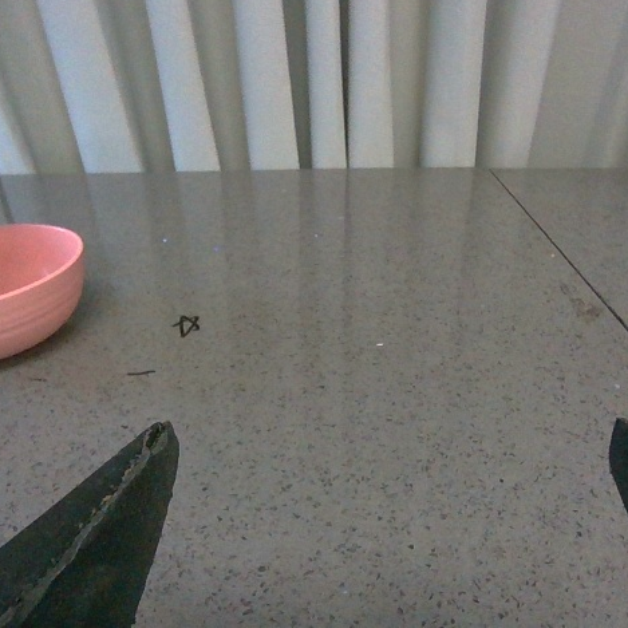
Operator: Along the approach axis only, how far from the fingertips to the bowl @ x=14, y=272 (metres)? Round it.
Robot: roughly 0.29 m
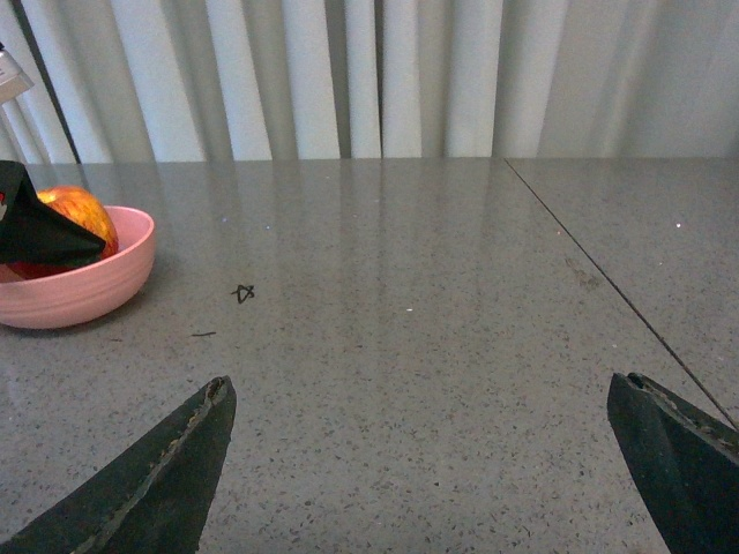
Operator: Along the approach axis only, how far from the fingertips to the apple @ x=71, y=201 (metres)? Round it.
Robot: roughly 0.25 m
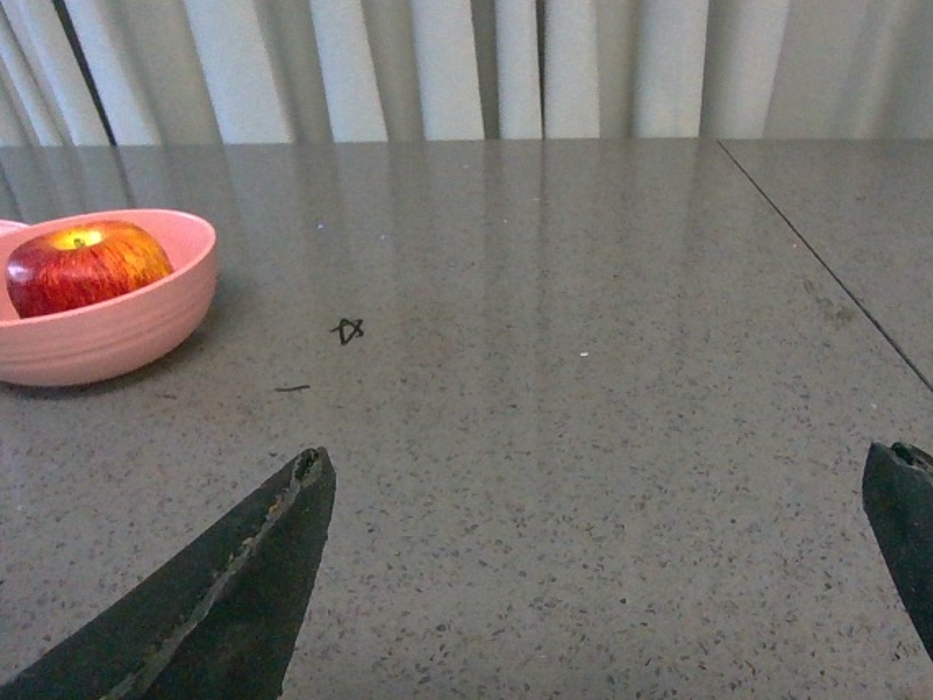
Operator: Along the approach axis only, how far from the fingertips to the bowl @ x=92, y=343 (metres)? Round it.
Robot: roughly 0.17 m
